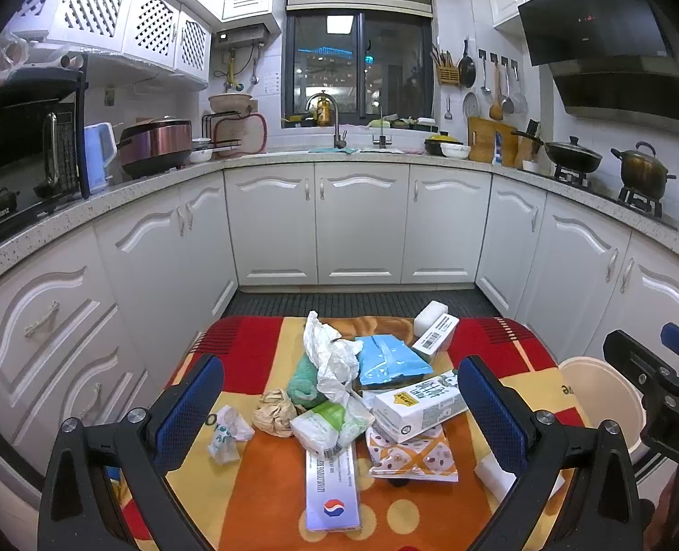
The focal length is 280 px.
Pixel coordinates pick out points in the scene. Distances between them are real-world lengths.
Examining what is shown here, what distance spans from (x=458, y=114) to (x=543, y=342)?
1541mm

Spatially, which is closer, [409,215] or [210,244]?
[210,244]

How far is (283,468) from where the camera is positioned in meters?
0.231

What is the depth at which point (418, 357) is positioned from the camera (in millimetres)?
316

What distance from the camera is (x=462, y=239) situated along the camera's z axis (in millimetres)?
1421

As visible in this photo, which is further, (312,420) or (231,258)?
(231,258)

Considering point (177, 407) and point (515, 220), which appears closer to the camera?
point (177, 407)

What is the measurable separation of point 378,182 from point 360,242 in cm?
32.4

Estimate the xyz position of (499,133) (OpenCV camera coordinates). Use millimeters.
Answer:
(874, -789, 1209)

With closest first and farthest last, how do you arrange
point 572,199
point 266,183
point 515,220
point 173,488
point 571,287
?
point 173,488, point 572,199, point 571,287, point 515,220, point 266,183

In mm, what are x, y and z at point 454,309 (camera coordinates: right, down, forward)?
(609, 176, 1391)

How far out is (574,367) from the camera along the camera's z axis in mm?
413

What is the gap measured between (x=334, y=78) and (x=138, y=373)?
2.004 meters

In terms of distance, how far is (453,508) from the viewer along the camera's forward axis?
17.8 centimetres

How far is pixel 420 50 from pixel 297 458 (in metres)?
2.327

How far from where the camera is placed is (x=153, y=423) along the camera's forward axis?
60 mm

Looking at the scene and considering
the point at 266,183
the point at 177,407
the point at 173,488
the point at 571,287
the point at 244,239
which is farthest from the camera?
the point at 244,239

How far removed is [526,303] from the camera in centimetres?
103.7

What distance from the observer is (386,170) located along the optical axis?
126.1 cm

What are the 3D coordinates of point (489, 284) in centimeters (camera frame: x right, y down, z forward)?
(81.5, 4.3, 137.0)

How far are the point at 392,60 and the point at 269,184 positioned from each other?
1348 mm

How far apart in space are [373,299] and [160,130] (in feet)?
4.286

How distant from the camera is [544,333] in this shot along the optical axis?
0.890 metres
